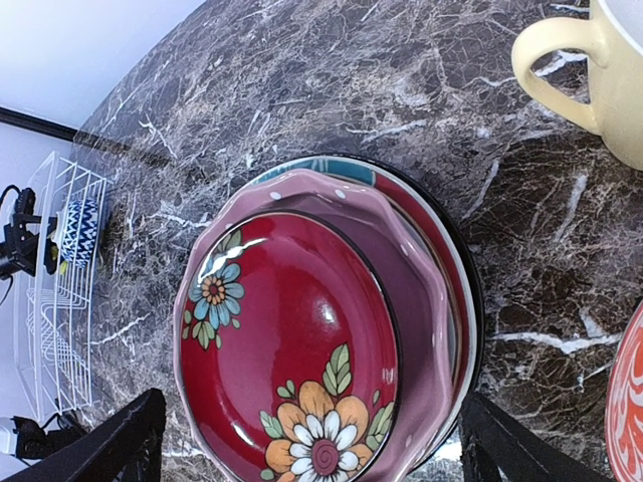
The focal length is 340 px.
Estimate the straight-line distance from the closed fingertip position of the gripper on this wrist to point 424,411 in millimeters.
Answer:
54

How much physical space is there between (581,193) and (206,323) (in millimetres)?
242

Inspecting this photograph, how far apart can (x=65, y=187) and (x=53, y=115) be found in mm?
203

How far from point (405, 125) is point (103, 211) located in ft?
1.641

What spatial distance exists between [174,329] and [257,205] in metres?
0.112

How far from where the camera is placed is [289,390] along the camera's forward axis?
0.562 feet

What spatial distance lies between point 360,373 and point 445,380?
0.042m

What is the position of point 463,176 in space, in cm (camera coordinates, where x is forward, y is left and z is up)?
(18.9, -9.0, 3.9)

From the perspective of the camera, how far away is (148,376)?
1.183 feet

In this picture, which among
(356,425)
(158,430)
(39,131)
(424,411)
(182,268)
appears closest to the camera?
(158,430)

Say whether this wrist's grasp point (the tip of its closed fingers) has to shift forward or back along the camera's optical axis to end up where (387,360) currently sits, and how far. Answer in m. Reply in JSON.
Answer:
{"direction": "forward", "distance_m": 0.039}

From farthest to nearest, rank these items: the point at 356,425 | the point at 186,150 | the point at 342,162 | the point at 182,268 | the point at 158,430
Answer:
the point at 186,150, the point at 182,268, the point at 342,162, the point at 356,425, the point at 158,430

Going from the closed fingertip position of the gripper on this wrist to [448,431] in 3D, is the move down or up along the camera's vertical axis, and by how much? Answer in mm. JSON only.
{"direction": "down", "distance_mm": 42}

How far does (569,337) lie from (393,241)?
11.3cm

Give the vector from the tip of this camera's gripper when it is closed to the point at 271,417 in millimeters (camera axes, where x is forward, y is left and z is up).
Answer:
(81, 23, -46)

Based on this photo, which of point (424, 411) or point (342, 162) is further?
point (342, 162)

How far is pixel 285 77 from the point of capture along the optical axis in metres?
0.289

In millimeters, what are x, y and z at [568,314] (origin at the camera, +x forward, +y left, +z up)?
(145, -135, -39)

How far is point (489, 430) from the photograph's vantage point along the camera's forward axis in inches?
2.93

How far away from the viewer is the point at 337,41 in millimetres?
260

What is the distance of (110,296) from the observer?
0.447 m

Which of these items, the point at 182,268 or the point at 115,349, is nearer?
the point at 182,268

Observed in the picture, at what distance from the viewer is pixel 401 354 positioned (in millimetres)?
128

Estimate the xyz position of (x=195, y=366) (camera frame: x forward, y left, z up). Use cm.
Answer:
(21.3, 7.8, -8.4)

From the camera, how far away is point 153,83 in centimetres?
46.6

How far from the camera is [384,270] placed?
0.142 m

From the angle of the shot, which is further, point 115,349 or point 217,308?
point 115,349
